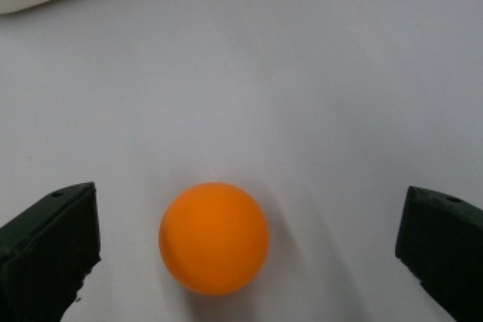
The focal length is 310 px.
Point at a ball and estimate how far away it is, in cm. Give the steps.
Location: (214, 236)
Endpoints: (214, 182), (214, 295)
Apparent size = 295 - 182 = 113 px
Real size: about 3.9 cm
Distance from the camera = focal length * real size / apparent size = 310 * 3.9 / 113 = 10.7 cm
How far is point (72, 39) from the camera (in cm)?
18.1
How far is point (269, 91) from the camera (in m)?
0.157
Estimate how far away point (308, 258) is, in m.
0.127
